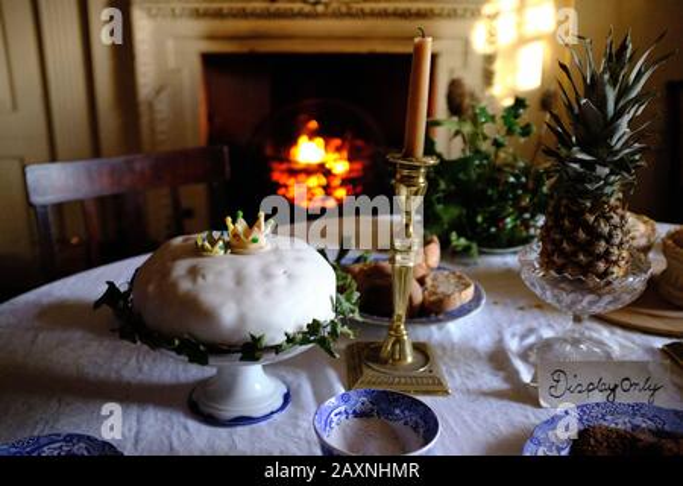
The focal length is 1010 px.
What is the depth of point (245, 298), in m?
1.016
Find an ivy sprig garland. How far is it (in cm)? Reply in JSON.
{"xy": [255, 342], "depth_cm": 100.9}
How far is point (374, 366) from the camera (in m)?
1.176
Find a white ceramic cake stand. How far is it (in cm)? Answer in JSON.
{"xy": [242, 391], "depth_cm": 107.8}
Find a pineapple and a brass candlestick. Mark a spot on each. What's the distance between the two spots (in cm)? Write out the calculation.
Pineapple: pixel (595, 163), depth ≈ 122.5 cm
Brass candlestick: pixel (396, 343), depth ≈ 118.4 cm
Gap across the image ≈ 32.6 cm
Depth gap = 122.5 - 118.4 = 4.1 cm
Distance = √(gap across the image² + depth gap²) = √(32.6² + 4.1²) = 32.9 cm
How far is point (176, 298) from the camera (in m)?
1.021
